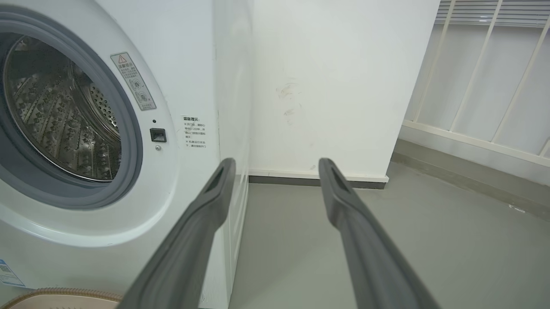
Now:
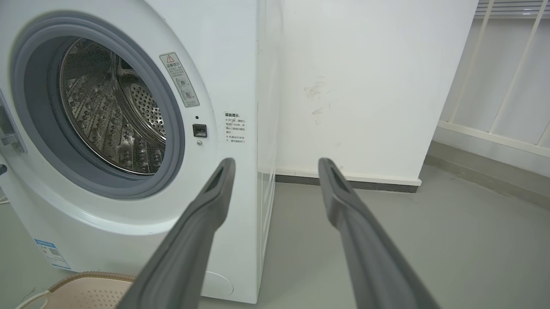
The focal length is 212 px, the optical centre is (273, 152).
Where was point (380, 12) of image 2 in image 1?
[347, 16]
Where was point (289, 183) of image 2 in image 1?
[263, 183]
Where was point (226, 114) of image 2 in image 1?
[184, 118]
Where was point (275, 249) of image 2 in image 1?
[248, 252]
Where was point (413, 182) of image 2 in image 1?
[381, 178]
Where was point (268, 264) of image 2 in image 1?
[241, 267]
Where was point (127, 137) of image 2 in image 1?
[86, 140]
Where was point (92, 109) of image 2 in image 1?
[45, 110]
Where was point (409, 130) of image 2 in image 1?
[376, 130]
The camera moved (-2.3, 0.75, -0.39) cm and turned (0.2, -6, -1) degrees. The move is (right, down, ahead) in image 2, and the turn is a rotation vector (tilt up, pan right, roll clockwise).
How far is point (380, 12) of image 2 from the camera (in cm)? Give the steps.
In image 1: (347, 16)
Lens distortion: small
Without the rotation = (347, 16) rotated by (-0.2, 6, 1) degrees = (375, 13)
Parallax in x = 375 - 380 = -5 px, too small to triangulate
Depth by eye ≈ 75.7 cm
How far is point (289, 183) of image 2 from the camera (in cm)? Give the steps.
In image 1: (263, 183)
Lens distortion: small
Without the rotation = (263, 183) rotated by (-0.2, 6, 1) degrees = (285, 184)
Parallax in x = 285 - 289 = -4 px, too small to triangulate
Depth by eye ≈ 109.3 cm
